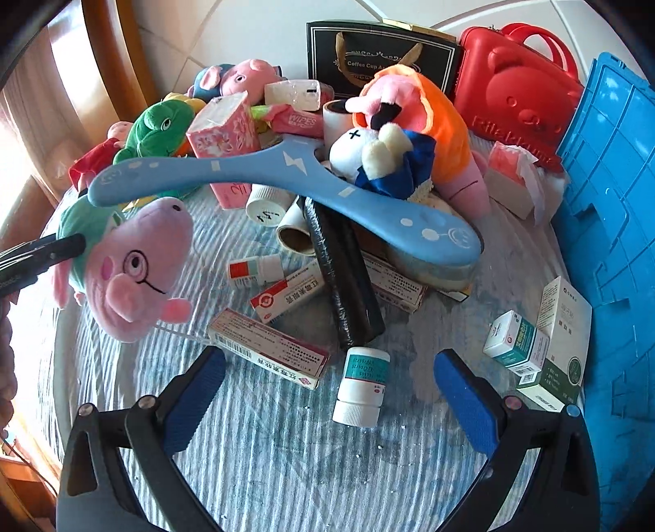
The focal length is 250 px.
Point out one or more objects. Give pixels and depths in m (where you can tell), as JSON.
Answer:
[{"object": "teal label", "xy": [367, 366], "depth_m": 0.172}, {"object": "red case", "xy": [516, 90]}, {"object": "black gift bag", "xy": [381, 57]}, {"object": "blue plastic crate", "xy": [614, 184]}]

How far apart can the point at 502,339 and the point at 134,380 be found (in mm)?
357

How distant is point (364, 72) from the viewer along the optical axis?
35.6 centimetres

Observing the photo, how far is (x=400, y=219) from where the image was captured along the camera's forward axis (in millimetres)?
147

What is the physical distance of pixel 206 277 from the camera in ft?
0.797

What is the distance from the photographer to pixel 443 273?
0.194 meters

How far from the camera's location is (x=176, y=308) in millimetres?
167

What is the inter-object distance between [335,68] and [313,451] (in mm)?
577

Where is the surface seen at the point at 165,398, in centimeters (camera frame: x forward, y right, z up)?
(6.7, -5.6, -4.2)

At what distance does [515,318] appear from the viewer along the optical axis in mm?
180

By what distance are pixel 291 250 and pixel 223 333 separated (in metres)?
0.109

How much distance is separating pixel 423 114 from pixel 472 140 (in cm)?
32.3

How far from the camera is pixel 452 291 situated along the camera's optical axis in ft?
0.697

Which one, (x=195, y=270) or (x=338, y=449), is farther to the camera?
(x=195, y=270)

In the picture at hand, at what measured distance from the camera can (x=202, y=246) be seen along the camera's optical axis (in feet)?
0.856

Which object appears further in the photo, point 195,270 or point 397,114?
point 195,270

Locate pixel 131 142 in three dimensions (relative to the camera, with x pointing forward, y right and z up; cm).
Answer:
(24.6, -28.7, 19.7)

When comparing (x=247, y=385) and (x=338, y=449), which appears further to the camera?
(x=247, y=385)
